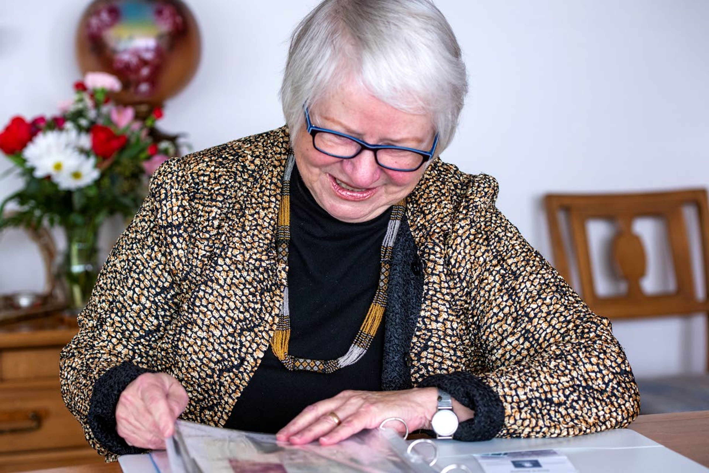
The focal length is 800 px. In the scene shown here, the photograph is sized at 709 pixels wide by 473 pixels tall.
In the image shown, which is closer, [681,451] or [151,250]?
[681,451]

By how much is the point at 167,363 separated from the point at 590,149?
1794 mm

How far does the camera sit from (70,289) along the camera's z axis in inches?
80.6

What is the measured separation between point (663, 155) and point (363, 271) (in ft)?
5.70

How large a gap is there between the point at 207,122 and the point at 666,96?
150 centimetres

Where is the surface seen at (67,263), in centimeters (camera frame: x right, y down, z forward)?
(-73, 7, 205)

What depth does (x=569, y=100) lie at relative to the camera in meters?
2.58

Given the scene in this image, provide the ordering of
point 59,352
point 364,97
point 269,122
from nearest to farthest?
point 364,97 → point 59,352 → point 269,122

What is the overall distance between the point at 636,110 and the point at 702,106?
0.25 metres

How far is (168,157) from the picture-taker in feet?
6.90

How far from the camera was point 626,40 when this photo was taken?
8.54 feet

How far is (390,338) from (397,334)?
0.04 ft

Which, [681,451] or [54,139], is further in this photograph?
[54,139]

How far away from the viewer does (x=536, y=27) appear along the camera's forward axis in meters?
2.54

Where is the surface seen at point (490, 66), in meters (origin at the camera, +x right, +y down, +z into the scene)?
(0.42, -0.53, 2.51)

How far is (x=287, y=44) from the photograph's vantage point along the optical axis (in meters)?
2.32

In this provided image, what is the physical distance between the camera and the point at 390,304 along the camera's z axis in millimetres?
1240

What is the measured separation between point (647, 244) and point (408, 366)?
5.52 ft

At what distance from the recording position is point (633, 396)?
1.09 m

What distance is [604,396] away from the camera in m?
1.08

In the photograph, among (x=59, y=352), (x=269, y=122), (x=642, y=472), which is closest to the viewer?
(x=642, y=472)

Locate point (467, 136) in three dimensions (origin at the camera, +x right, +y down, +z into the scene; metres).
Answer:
(0.35, -0.31, 2.52)
